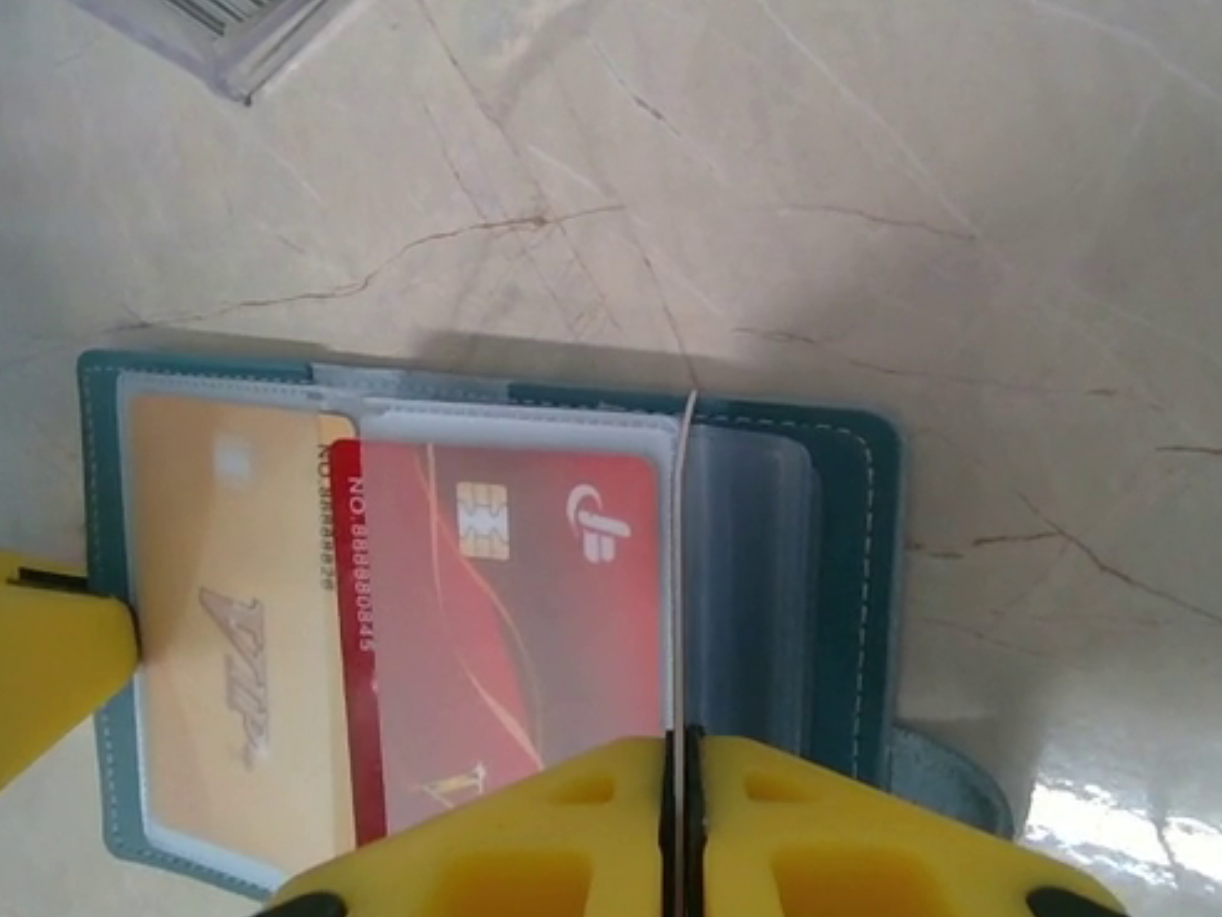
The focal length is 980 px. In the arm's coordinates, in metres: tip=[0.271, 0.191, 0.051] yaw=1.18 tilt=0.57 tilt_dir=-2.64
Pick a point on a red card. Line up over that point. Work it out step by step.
Red card: at (497, 567)
Spot straight below the gripper: (815, 658)
Error right in the picture: about -0.045 m
Error up in the picture: about 0.009 m
Picture right, in the arm's axes = (cos(yaw), sin(yaw)) = (cos(1.18), sin(1.18)) = (0.381, 0.925)
Picture up, in the arm's axes = (-sin(yaw), cos(yaw)) = (-0.925, 0.381)
Move = error right * picture right + error up * picture up = -0.045 * (0.381, 0.925) + 0.009 * (-0.925, 0.381) = (-0.025, -0.038) m
Goal = tip + move = (0.271, 0.191) + (-0.025, -0.038) = (0.246, 0.153) m
Distance to move = sqrt((-0.025)^2 + (-0.038)^2) = 0.045 m
Lined up to begin with (within 0.02 m)? 0.045 >= 0.02, so no
